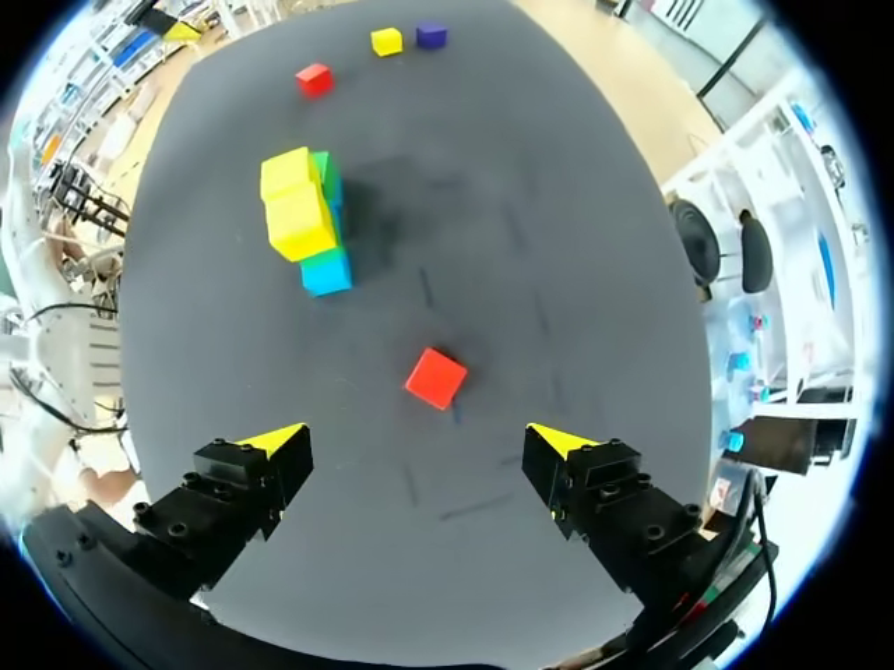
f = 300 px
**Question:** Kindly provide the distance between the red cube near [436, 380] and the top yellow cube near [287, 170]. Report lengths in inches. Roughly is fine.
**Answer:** 6

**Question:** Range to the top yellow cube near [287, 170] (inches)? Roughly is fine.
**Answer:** 5

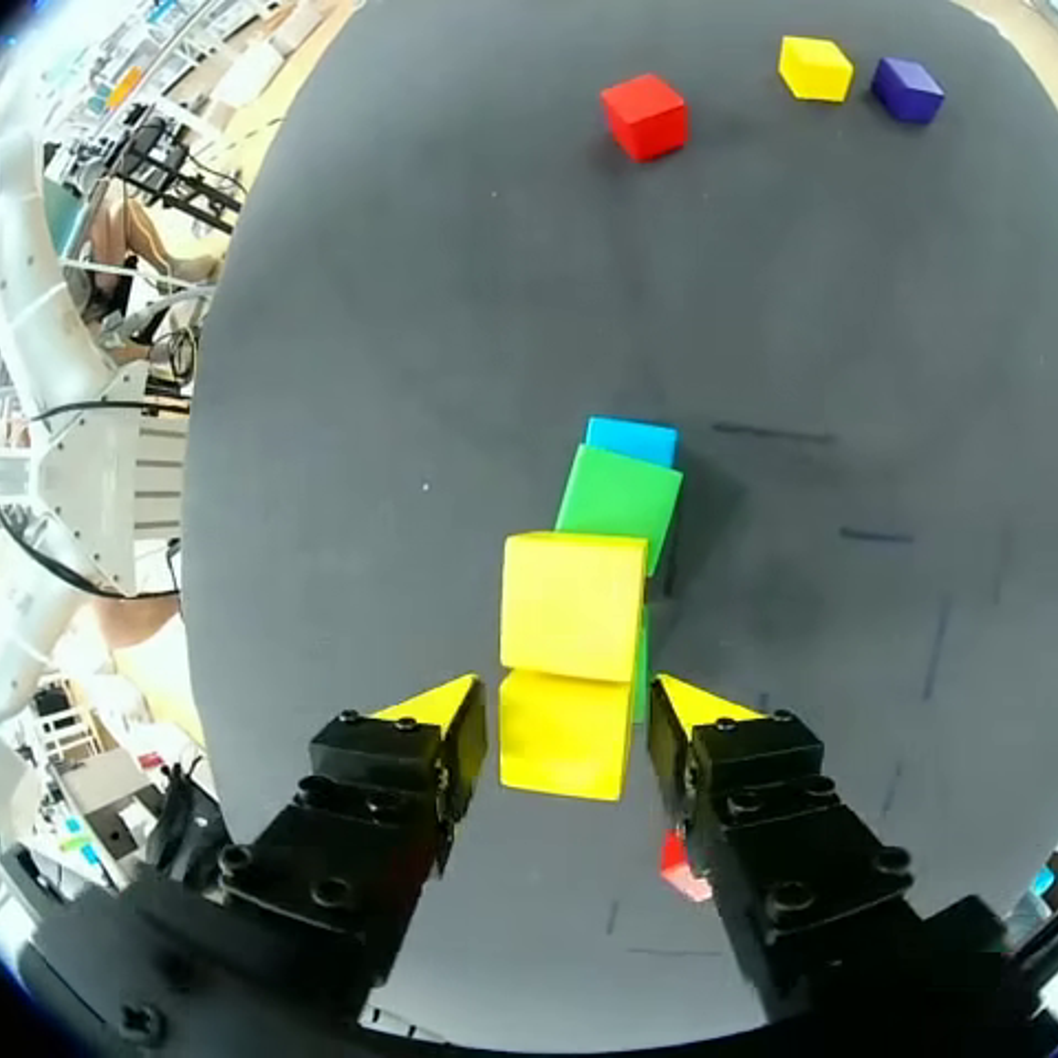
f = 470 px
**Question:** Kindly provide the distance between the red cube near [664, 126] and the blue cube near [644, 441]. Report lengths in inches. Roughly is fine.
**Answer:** 6

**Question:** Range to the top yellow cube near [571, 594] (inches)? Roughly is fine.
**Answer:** 4

